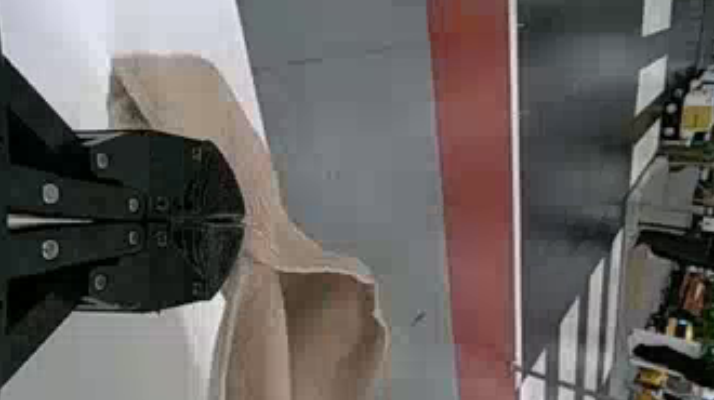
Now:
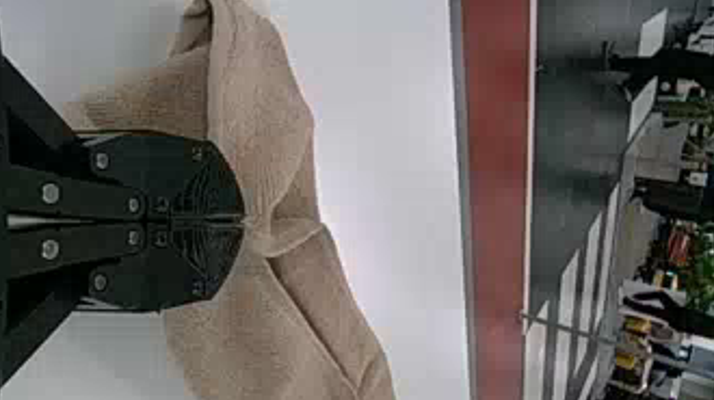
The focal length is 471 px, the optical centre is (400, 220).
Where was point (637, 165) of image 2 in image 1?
[641, 210]
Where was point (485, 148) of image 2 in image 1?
[463, 192]
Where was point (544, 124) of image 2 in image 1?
[531, 168]
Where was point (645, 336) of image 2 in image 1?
[660, 389]
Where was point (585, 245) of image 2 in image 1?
[586, 292]
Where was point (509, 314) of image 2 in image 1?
[500, 365]
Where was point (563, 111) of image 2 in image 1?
[554, 155]
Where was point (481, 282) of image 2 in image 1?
[463, 332]
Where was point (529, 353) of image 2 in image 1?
out of view
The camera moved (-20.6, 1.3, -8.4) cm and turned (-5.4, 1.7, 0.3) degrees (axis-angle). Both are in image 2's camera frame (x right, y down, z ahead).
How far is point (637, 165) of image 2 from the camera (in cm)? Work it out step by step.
Same point in image 1: (641, 210)
Lens distortion: small
Without the rotation = (641, 210) rotated by (5.4, -1.7, -0.3) degrees = (625, 165)
Parallax in x = 625 - 637 = -12 px
Pixels from centre = 625 - 400 = 225 px
Depth = (focal length * move right - pixels from centre * move ahead) / parallax = (471 * (-20.6) - 225 * (-8.4)) / (-12) = (-9702.6 - (-1890)) / (-12) = -7812.6 / (-12) = 651.1 cm
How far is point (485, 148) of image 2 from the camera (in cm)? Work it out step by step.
Same point in image 1: (463, 192)
Lens distortion: small
Without the rotation = (463, 192) rotated by (5.4, -1.7, -0.3) degrees = (449, 147)
Parallax in x = 449 - 485 = -36 px
Pixels from centre = 449 - 400 = 49 px
Depth = (focal length * move right - pixels from centre * move ahead) / parallax = (471 * (-20.6) - 49 * (-8.4)) / (-36) = (-9702.6 - (-411.6)) / (-36) = -9291 / (-36) = 258.1 cm
